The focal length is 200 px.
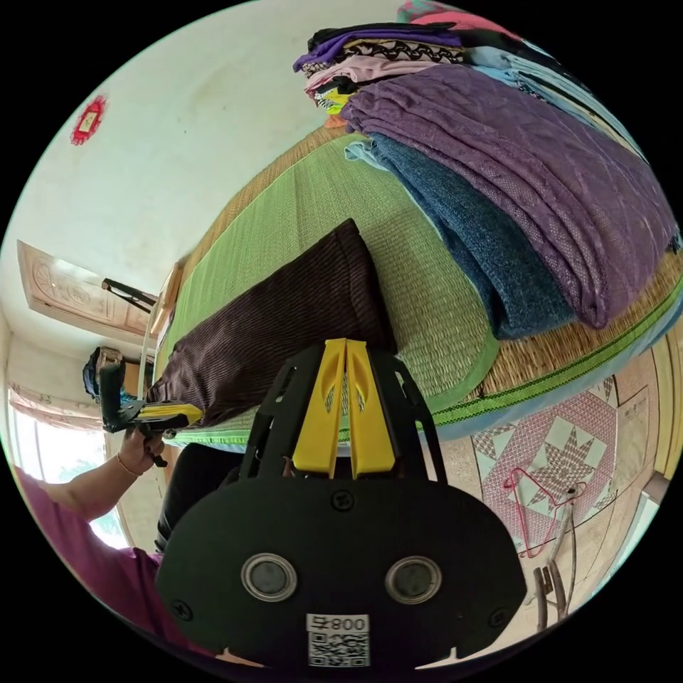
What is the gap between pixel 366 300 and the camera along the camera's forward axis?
0.984 feet

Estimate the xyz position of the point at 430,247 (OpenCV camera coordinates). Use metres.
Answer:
(0.141, -0.168, 0.293)

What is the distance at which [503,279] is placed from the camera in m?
0.117

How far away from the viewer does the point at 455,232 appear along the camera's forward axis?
16.5cm

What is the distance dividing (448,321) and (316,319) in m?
0.212

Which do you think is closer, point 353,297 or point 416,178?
point 416,178

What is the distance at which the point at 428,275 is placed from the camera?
28.7 centimetres

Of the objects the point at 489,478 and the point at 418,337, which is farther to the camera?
the point at 489,478

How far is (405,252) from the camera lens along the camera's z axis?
12.53 inches

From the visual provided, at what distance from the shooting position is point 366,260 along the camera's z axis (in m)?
0.314

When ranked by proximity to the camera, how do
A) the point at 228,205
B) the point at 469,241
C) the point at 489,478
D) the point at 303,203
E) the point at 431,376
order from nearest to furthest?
the point at 469,241, the point at 431,376, the point at 303,203, the point at 489,478, the point at 228,205

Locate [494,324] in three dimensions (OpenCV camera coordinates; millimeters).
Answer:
(132, -21, 150)

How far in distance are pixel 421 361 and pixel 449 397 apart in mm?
62

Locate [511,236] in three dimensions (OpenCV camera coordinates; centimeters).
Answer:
(14.2, -9.5, 11.9)

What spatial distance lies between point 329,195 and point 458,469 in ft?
4.447

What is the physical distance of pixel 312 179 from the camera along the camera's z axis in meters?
0.545

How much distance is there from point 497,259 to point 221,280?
2.816 ft

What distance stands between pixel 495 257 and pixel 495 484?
1223 mm

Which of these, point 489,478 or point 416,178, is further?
point 489,478

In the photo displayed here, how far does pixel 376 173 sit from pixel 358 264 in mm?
330

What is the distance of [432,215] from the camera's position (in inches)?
7.45

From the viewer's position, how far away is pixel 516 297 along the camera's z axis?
0.369 feet

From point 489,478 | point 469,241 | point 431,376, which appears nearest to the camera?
point 469,241
